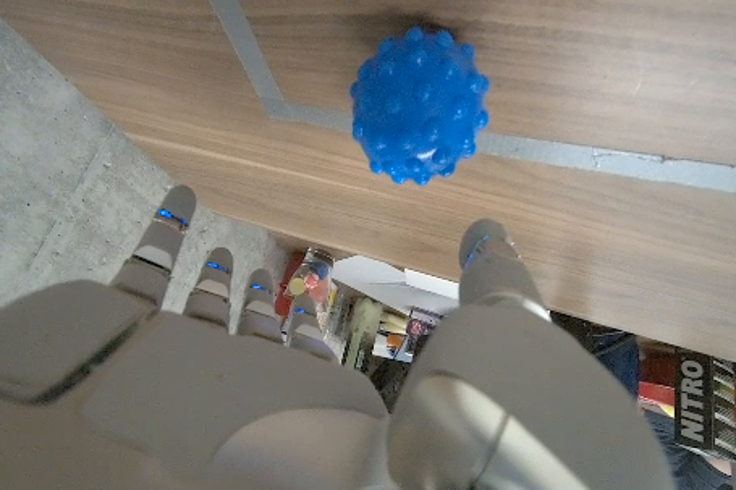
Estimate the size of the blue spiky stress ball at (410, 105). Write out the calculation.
Real size ~ 5.3 cm
Edge pixels: (353, 105), (482, 105)
Size in the image = 482 - 353 = 129 px
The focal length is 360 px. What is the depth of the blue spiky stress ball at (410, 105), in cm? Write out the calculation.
Depth = focal length * real size / size in the image = 360 * 5.3 / 129 = 14.8 cm
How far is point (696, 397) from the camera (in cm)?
45.9
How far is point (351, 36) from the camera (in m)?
0.178
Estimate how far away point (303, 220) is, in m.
0.432
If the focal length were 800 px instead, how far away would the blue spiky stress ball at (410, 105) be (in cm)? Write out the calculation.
Depth = focal length * real size / size in the image = 800 * 5.3 / 129 = 32.9 cm
